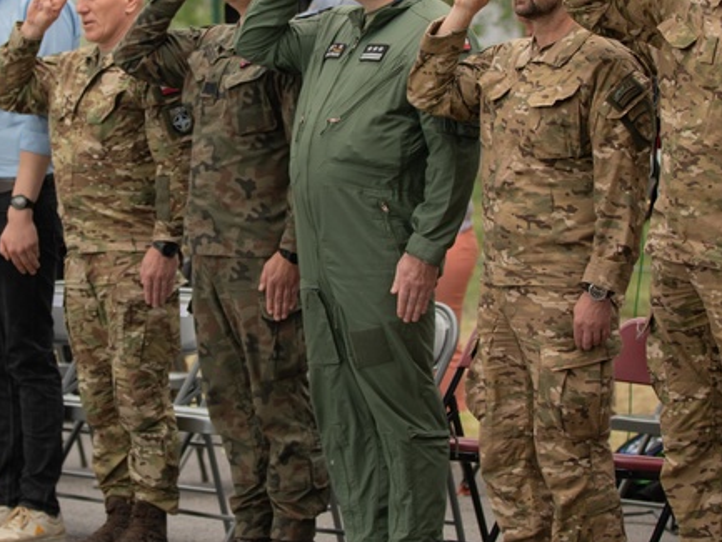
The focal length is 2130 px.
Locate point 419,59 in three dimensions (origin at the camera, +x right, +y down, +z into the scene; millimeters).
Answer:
(179, -650, 6551)

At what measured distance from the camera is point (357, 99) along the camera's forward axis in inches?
267

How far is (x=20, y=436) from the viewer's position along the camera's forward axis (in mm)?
8290

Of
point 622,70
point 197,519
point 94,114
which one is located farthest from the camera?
point 197,519

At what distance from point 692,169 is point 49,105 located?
2.84 metres

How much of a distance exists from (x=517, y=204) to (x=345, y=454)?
1.09 m

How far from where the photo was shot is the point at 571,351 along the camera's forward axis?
626cm

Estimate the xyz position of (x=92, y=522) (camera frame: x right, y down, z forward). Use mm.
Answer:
(-1116, 1049, 8843)

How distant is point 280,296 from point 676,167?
1.57 m

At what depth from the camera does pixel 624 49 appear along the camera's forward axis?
6.33 m

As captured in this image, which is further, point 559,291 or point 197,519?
point 197,519

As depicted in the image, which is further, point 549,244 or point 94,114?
point 94,114

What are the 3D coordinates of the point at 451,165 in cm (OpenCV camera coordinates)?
(28, -33, 667)

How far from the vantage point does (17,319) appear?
797 centimetres

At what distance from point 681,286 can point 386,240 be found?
1.08 m

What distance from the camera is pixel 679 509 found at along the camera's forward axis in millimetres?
6171

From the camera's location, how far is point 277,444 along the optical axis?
7231mm

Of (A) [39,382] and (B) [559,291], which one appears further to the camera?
(A) [39,382]

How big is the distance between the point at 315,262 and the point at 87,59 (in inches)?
58.5

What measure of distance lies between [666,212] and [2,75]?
112 inches

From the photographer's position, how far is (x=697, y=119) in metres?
5.99

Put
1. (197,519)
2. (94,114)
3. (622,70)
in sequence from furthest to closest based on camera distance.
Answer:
(197,519)
(94,114)
(622,70)

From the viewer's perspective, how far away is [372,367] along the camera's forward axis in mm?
6761
